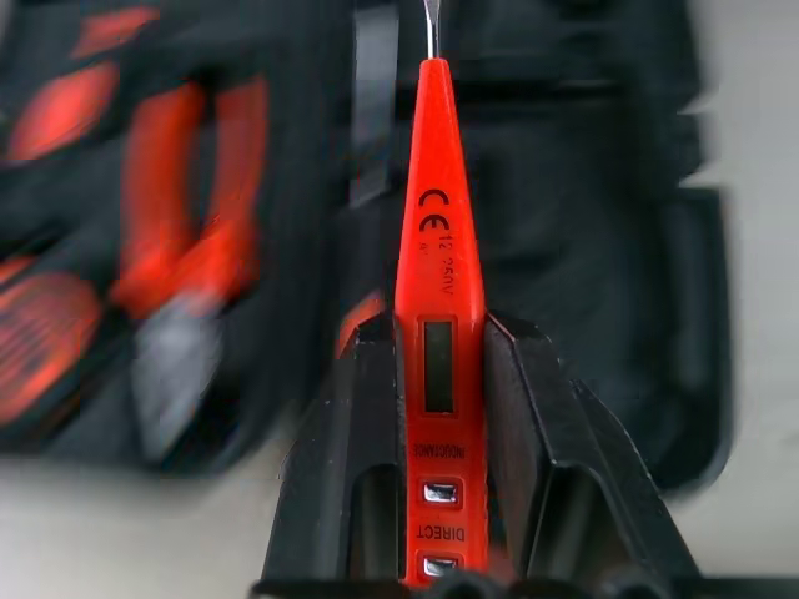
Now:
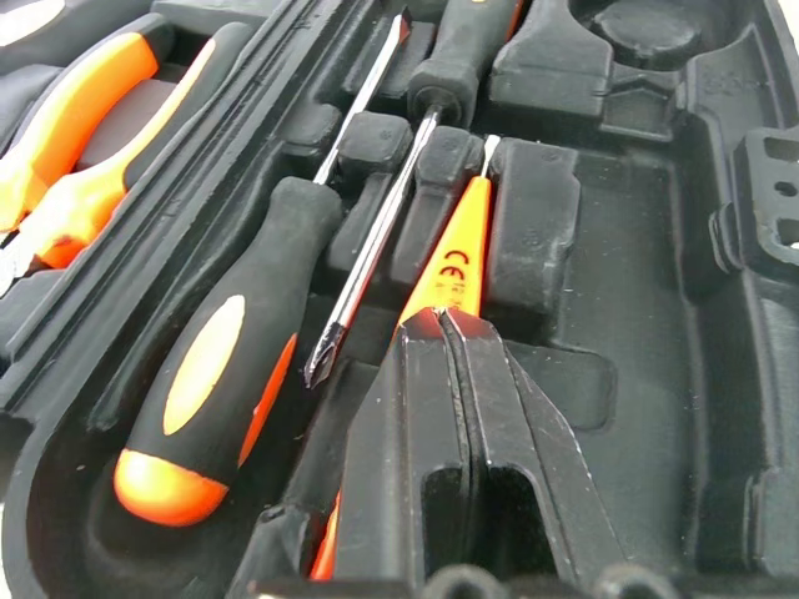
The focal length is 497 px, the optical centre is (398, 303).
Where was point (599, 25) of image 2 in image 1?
out of view
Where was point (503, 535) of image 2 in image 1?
on the gripper
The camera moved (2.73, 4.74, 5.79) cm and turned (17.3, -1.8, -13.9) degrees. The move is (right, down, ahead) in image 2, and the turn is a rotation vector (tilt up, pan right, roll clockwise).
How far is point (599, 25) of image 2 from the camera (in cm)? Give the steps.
Same point in image 1: out of view, so can't triangulate
Depth: about 16.9 cm
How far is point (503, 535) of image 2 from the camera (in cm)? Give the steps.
Same point in image 1: it moves with the camera, so can't triangulate
Depth: about 6.5 cm
